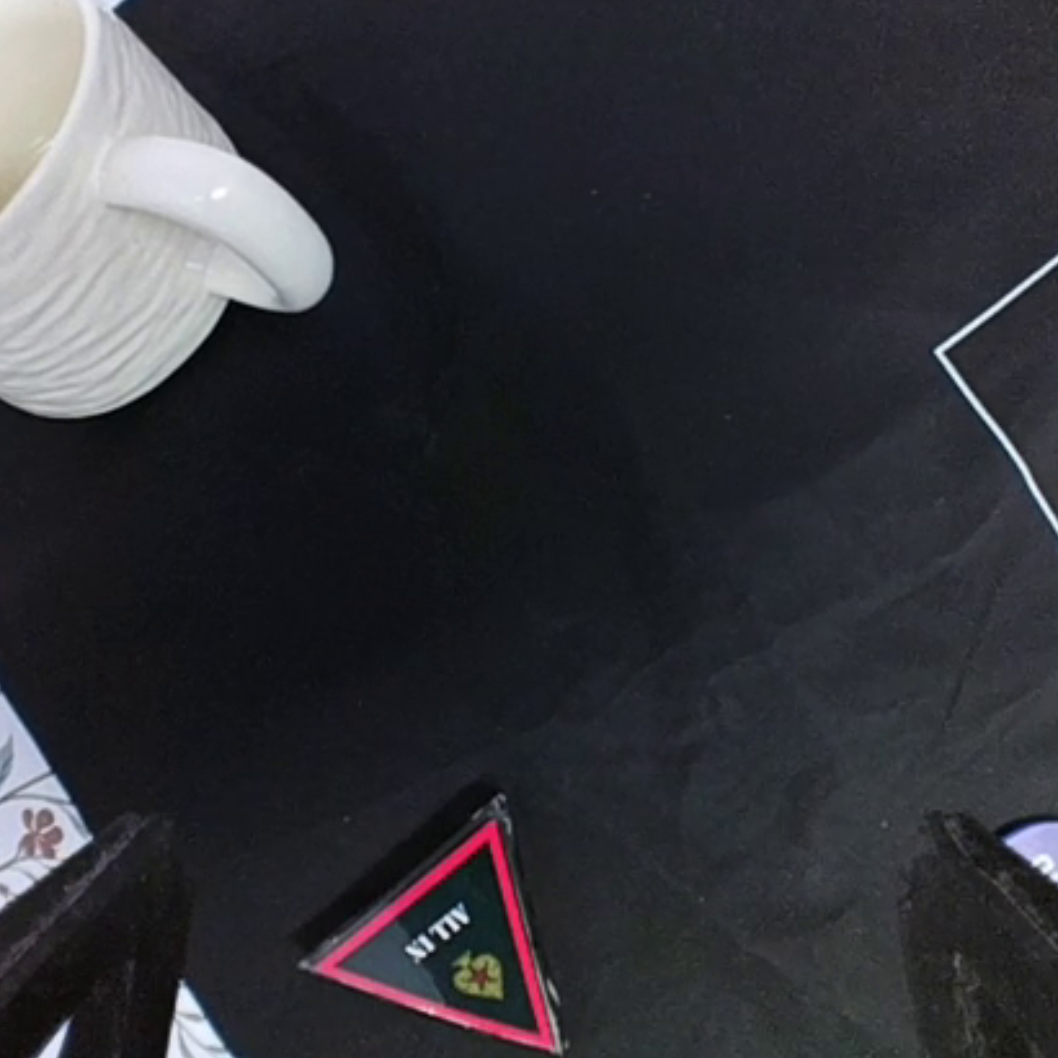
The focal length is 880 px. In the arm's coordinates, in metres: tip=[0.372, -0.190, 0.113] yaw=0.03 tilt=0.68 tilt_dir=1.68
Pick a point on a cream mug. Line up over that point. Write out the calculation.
Cream mug: at (29, 202)
Where the gripper would land: (572, 758)
Offset right in the image ≈ -0.103 m
Offset up in the image ≈ 0.107 m
Image right, in the arm's axes = (cos(yaw), sin(yaw)) = (cos(0.03), sin(0.03)) = (1.000, 0.030)
Image up, in the arm's axes = (-sin(yaw), cos(yaw)) = (-0.030, 1.000)
Move = offset right × image right + offset up × image up = -0.103 × (1.000, 0.030) + 0.107 × (-0.030, 1.000) = (-0.106, 0.104) m
Target = tip + move = (0.372, -0.190) + (-0.106, 0.104) = (0.266, -0.086) m
Distance to move = √((-0.106)² + 0.104²) = 0.148 m
Lined up to begin with (within 0.02 m)? 0.148 ≥ 0.02, so no
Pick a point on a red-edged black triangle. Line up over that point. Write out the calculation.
Red-edged black triangle: at (442, 945)
Where the gripper would land: (572, 758)
Offset right in the image ≈ -0.030 m
Offset up in the image ≈ -0.046 m
Image right, in the arm's axes = (cos(yaw), sin(yaw)) = (cos(0.03), sin(0.03)) = (1.000, 0.030)
Image up, in the arm's axes = (-sin(yaw), cos(yaw)) = (-0.030, 1.000)
Move = offset right × image right + offset up × image up = -0.030 × (1.000, 0.030) + (-0.046) × (-0.030, 1.000) = (-0.029, -0.047) m
Target = tip + move = (0.372, -0.190) + (-0.029, -0.047) = (0.343, -0.237) m
Distance to move = √((-0.029)² + (-0.047)²) = 0.055 m
Lined up to begin with (within 0.02 m)? 0.055 ≥ 0.02, so no
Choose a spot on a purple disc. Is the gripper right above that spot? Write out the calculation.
Purple disc: at (1056, 847)
Where the gripper would land: (572, 758)
Offset right in the image ≈ 0.124 m
Offset up in the image ≈ -0.033 m
Image right, in the arm's axes = (cos(yaw), sin(yaw)) = (cos(0.03), sin(0.03)) = (1.000, 0.030)
Image up, in the arm's axes = (-sin(yaw), cos(yaw)) = (-0.030, 1.000)
Move = offset right × image right + offset up × image up = 0.124 × (1.000, 0.030) + (-0.033) × (-0.030, 1.000) = (0.125, -0.029) m
Target = tip + move = (0.372, -0.190) + (0.125, -0.029) = (0.497, -0.219) m
Distance to move = √(0.125² + (-0.029)²) = 0.128 m
Lined up (within 0.02 m)? 0.128 ≥ 0.02, so no
